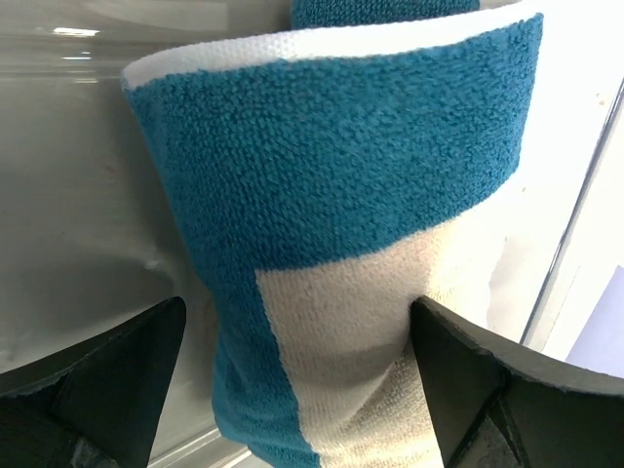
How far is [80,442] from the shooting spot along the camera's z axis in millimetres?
80

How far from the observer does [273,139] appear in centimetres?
9.1

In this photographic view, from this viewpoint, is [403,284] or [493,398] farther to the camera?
[403,284]

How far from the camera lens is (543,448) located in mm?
64

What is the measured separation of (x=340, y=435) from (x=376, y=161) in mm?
105

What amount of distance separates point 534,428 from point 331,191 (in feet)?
0.22

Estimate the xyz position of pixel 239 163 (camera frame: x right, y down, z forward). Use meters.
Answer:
(-0.019, -0.018, 0.093)

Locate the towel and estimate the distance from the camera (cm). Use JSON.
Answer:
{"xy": [370, 293], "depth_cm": 11.9}

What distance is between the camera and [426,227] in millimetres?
118

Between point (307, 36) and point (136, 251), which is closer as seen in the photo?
point (307, 36)

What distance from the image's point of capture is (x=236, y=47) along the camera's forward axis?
8.4cm

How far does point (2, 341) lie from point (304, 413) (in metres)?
0.10

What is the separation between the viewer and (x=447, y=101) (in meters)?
0.10

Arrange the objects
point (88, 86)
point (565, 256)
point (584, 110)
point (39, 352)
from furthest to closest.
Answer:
point (565, 256) → point (584, 110) → point (39, 352) → point (88, 86)

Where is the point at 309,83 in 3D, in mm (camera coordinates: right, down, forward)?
(-2, -36, 88)

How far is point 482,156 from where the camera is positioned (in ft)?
0.38

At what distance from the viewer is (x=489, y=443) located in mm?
83

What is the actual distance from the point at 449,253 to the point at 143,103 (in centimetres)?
10.3
